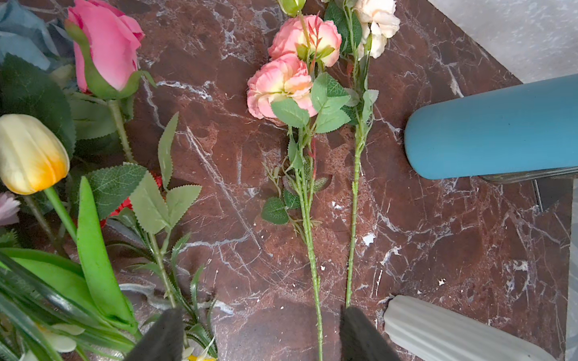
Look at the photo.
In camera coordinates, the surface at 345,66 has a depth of 0.36 m.
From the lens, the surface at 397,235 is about 0.40 m away.
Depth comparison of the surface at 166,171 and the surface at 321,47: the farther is the surface at 321,47.
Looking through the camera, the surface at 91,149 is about 0.21 m away.
